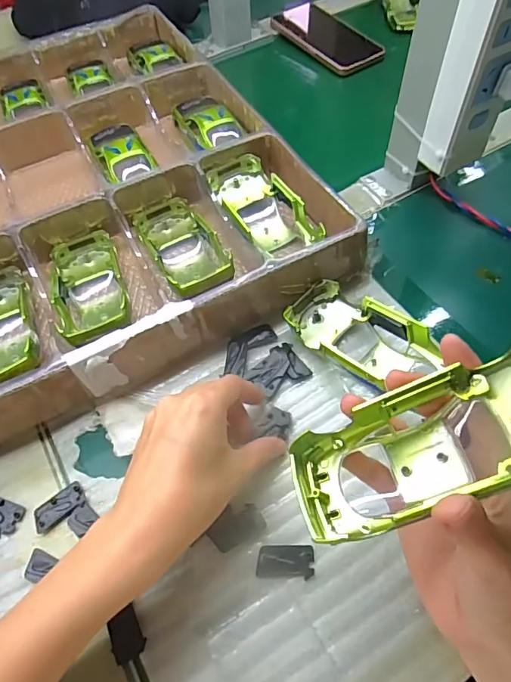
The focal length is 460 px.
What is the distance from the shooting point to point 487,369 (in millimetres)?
210

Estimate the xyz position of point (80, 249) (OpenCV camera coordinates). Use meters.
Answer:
(-0.157, -0.082, 0.414)

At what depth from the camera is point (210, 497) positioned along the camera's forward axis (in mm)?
246

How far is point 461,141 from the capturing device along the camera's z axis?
37.7cm

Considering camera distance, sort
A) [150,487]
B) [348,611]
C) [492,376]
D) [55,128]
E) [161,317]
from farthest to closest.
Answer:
[55,128]
[161,317]
[348,611]
[150,487]
[492,376]

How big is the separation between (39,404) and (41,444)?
0.029m

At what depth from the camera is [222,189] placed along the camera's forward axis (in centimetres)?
42.6

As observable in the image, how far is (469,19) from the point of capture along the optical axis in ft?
1.009

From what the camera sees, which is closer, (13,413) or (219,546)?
(219,546)

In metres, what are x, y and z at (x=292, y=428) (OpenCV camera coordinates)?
(0.026, 0.061, 0.320)

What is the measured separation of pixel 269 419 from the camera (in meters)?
0.321

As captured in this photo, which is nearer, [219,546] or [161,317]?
[219,546]

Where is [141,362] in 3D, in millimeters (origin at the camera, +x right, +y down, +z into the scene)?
(-81, 15, 329)

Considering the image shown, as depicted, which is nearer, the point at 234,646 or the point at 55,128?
the point at 234,646

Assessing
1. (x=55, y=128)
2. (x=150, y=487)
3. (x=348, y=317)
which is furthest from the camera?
(x=55, y=128)

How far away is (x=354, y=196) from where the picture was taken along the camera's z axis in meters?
0.443

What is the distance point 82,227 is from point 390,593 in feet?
1.183

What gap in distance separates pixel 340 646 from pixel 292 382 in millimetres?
163

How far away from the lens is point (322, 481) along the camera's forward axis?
0.235 meters

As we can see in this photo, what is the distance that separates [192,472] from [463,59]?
33.3 cm

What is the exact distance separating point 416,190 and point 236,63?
377mm

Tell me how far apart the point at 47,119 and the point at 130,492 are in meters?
0.412

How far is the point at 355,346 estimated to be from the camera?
0.352 meters
